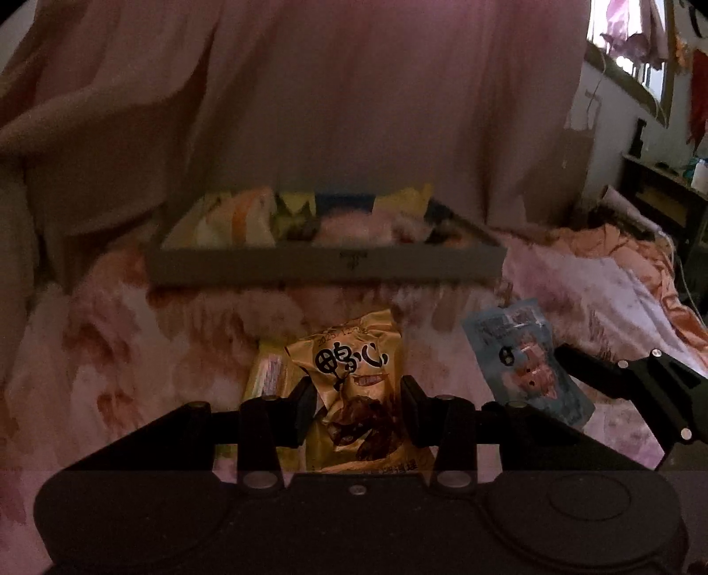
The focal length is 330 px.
**Which is more close to camera, the blue packet at (x=531, y=357) or the shallow grey box at (x=326, y=262)?**
the blue packet

**Find the depth of pixel (x=425, y=122). Roughly is fine.**
20 inches

**How far away does pixel (x=241, y=63) sit from the point where this was shot? Roughly is fine.**
15 inches

**Distance from the yellow packet at (x=266, y=371) to the blue packet at (x=531, y=357)? Roughly is fine.**
8 inches

**Find the distance between the shallow grey box at (x=326, y=262) and the gold snack packet at (x=354, y=389). Roughly is fine.**
6 inches

